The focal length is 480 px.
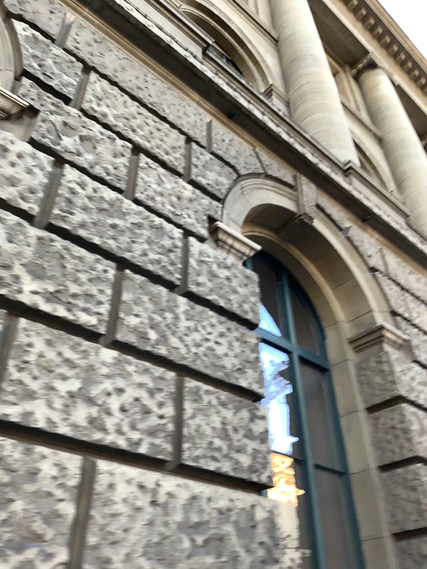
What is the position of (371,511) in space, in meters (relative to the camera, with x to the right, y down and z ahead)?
(1.24, 1.82, 3.73)

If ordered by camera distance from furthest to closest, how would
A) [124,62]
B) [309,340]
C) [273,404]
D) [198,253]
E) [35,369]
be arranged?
[309,340], [273,404], [124,62], [198,253], [35,369]

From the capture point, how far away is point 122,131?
3.22 metres

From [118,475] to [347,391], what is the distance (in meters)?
2.93

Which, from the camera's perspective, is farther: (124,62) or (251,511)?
(124,62)

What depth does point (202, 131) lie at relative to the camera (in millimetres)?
4035

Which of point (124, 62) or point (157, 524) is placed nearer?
point (157, 524)

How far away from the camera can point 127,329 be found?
2420mm

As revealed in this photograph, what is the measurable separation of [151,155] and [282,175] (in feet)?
5.93

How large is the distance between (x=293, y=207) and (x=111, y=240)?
99.1 inches

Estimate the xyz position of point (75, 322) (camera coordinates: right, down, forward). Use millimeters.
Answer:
(-639, 203, 2225)

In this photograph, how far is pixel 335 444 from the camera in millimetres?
4488

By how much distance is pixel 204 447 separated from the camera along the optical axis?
239cm

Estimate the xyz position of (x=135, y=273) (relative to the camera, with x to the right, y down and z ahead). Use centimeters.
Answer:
(-43, -3, 267)

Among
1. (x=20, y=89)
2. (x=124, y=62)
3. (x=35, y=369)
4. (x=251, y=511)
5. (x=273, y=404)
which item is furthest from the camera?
(x=273, y=404)

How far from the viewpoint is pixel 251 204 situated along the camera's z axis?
424 cm

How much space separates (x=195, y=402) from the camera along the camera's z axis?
2.50m

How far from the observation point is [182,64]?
414 centimetres

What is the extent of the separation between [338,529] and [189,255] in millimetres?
2797

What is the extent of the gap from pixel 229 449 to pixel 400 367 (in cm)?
232

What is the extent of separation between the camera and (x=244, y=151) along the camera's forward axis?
4.41 metres

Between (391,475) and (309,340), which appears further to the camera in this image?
(309,340)

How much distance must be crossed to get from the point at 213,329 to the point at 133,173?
3.69 ft
